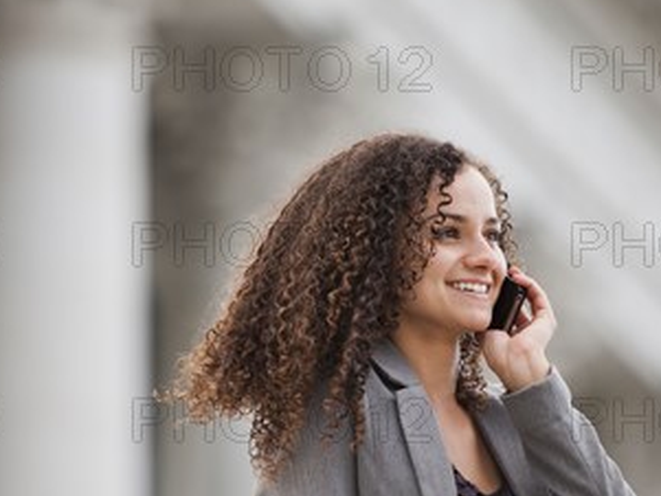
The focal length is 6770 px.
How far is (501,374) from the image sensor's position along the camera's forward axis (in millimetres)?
14371

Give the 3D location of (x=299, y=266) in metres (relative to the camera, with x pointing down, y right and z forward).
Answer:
(0.04, -0.07, 14.66)

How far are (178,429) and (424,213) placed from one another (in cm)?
88

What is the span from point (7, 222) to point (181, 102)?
1083cm

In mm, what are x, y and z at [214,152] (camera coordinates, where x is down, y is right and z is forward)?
(-786, -958, 55767)

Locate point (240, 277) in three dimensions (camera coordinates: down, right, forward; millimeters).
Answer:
(66, -200, 15052)

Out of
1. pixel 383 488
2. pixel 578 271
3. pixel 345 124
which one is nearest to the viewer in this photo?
pixel 383 488

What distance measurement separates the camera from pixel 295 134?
5436cm

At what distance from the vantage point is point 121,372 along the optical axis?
4508cm

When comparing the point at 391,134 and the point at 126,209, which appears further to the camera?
the point at 126,209

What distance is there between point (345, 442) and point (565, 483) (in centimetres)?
47

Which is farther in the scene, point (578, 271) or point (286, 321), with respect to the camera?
point (578, 271)

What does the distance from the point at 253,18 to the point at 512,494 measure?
38829 mm

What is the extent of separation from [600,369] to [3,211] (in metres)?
31.2

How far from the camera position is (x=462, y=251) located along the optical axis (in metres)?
14.6

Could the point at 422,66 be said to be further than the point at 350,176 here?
Yes

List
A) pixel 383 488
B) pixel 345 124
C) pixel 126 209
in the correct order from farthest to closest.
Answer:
pixel 345 124 > pixel 126 209 > pixel 383 488

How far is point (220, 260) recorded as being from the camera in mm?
56827

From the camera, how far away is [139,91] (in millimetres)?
48241

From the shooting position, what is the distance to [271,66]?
54.3 m

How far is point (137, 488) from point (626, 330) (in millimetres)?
28345

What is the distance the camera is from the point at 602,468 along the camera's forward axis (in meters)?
14.0

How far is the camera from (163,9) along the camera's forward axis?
158 ft
